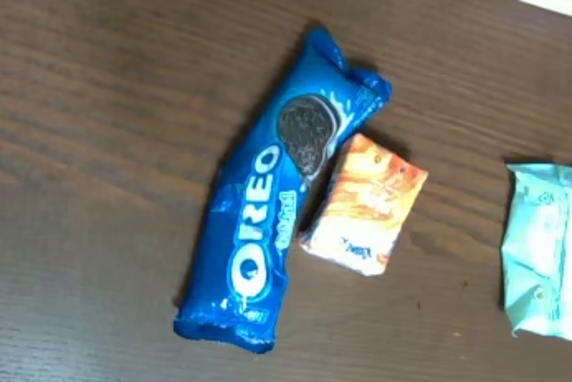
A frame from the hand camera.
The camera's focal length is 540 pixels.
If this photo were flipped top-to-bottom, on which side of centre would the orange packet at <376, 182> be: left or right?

right

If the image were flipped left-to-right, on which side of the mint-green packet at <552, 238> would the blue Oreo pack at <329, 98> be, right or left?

right

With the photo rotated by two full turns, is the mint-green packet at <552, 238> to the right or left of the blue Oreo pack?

right

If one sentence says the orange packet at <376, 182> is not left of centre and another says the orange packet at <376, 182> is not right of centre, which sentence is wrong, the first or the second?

the second

